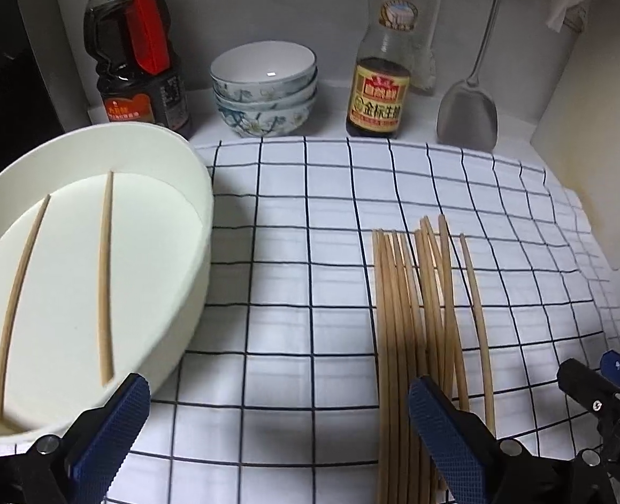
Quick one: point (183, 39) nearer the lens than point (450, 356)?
No.
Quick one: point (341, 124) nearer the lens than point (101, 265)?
No.
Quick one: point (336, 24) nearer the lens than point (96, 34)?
No.
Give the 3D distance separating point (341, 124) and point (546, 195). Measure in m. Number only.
0.296
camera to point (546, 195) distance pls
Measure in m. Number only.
0.356
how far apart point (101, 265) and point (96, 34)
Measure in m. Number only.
0.241
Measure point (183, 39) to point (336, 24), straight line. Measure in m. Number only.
0.195
